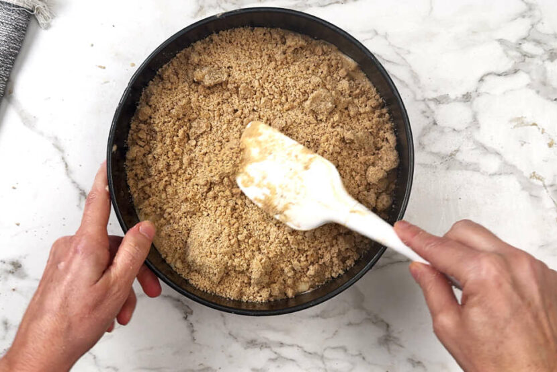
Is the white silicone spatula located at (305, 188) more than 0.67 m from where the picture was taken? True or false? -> false
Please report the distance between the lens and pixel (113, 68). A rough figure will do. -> 0.52 m
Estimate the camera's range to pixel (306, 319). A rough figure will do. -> 0.52 m
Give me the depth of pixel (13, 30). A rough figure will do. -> 0.51 m
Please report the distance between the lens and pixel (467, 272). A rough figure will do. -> 0.38 m
